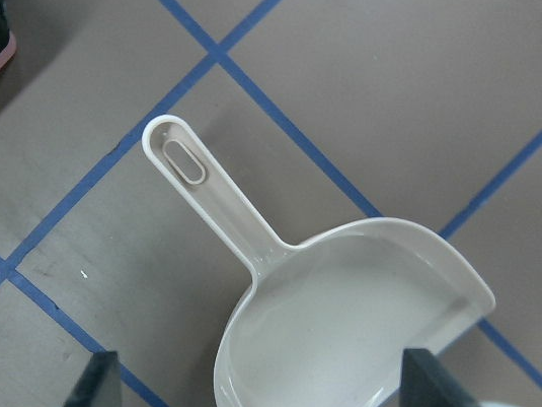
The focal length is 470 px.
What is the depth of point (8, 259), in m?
0.374
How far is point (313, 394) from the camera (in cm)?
39.1
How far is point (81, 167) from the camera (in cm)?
37.3
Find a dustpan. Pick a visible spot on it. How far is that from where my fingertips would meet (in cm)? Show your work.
Where the fingertips would meet: pixel (259, 353), depth ≈ 15.9 cm
Dustpan: pixel (339, 342), depth ≈ 39.1 cm
Forward = object depth - fingertip depth = 39.1 - 15.9 = 23.2 cm
Right of the fingertips ≈ 8.3 cm
Down from the fingertips ≈ 4.7 cm
Total distance = sqrt(forward^2 + right^2 + down^2) = sqrt(23.2^2 + 8.3^2 + 4.7^2) = 25.1 cm
